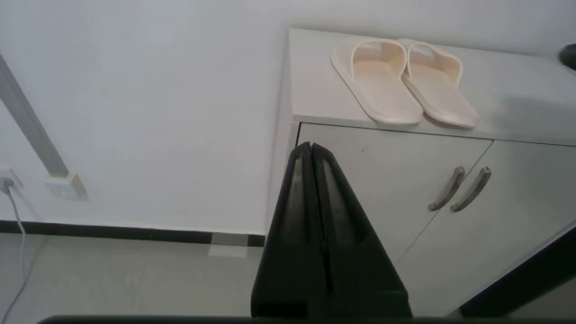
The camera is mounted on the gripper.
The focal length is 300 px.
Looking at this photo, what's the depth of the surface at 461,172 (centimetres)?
44.0 cm
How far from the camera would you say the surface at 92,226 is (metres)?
1.025 m
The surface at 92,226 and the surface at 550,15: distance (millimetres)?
1401 mm
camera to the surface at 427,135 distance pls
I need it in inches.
15.6 in
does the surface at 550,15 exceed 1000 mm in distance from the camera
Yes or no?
No
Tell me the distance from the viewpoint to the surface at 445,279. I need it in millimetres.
717 mm
